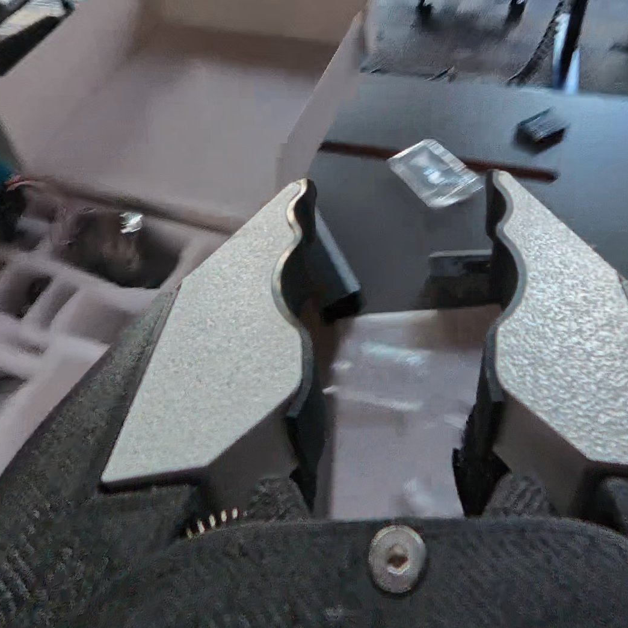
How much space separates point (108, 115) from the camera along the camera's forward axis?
2.008 ft

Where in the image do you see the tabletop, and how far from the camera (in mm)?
(609,206), 505 mm

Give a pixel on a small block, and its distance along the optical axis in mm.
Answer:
[540, 125], 564 mm

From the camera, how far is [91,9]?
1.965ft

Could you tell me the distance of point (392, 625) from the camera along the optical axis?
51 millimetres

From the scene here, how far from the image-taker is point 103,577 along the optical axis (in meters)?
0.064

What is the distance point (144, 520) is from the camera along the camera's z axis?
0.068 metres

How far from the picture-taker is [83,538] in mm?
68

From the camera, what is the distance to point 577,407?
0.067 m

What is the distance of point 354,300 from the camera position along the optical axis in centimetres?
50.1
